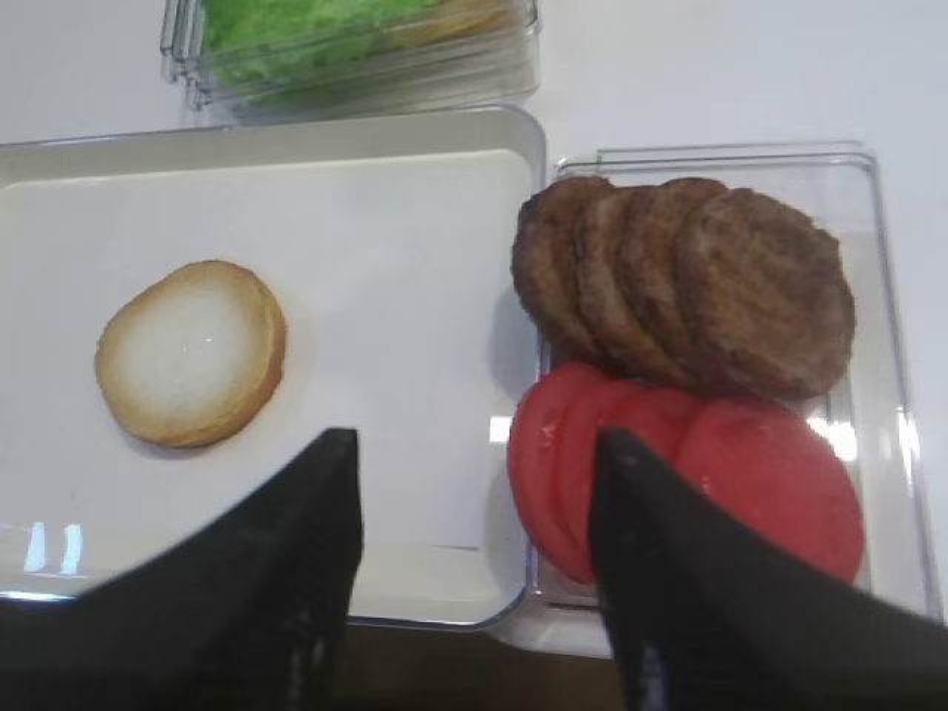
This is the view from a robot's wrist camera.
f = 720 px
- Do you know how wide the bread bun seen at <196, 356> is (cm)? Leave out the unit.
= 9.3
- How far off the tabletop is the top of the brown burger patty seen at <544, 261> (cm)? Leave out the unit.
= 7.2
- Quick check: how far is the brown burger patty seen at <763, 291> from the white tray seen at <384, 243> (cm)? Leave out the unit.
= 19.2
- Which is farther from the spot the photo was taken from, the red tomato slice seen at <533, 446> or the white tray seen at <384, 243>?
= white tray
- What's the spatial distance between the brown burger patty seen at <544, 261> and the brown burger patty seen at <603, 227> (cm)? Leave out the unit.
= 2.7
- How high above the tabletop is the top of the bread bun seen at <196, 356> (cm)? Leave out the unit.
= 2.3
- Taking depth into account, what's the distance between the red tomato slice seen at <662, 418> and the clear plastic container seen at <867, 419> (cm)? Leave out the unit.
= 9.2
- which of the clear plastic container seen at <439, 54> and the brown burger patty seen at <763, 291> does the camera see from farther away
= clear plastic container
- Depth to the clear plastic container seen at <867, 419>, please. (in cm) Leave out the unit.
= 30.2
